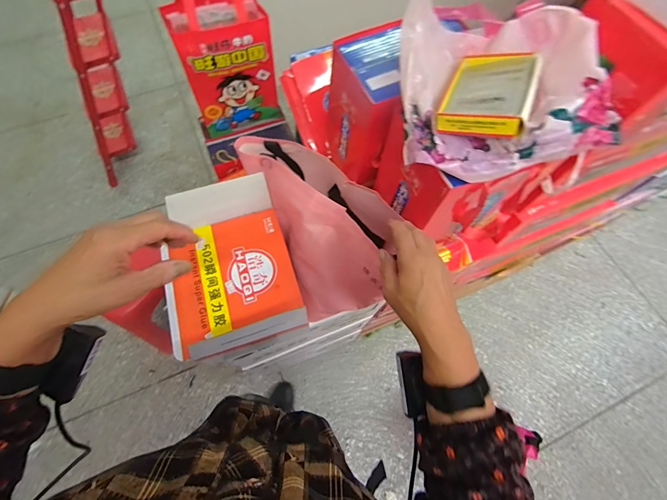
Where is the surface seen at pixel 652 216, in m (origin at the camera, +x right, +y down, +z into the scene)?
(1.543, -0.166, 1.669)

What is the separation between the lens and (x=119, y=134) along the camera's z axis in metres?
1.592

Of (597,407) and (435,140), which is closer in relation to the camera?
(435,140)

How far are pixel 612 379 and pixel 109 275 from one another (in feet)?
5.831

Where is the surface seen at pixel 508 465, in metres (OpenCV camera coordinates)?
(0.157, 0.194, 0.315)

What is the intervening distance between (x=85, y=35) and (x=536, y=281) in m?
2.140

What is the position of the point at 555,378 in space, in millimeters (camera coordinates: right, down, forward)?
(882, 509, 1386)

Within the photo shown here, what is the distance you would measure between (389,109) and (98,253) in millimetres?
407

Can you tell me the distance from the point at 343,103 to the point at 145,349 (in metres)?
1.285

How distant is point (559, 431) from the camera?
1295 millimetres

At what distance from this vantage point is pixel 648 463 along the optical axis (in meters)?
1.247

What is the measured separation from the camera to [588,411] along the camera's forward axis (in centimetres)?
132.7

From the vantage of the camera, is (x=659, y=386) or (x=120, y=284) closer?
(x=120, y=284)

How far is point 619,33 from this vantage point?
0.419 metres

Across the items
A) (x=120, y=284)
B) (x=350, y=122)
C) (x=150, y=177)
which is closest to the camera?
(x=120, y=284)

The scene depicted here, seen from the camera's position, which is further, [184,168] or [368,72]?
[184,168]

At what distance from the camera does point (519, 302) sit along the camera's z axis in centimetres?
149.4

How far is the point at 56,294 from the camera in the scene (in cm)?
26.0

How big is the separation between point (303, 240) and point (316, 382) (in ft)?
3.054

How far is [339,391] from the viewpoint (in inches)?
51.66

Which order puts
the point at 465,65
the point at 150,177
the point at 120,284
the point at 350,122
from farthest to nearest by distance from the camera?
the point at 150,177 > the point at 350,122 > the point at 465,65 > the point at 120,284

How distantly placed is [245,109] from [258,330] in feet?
2.613

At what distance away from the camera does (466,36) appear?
0.481m
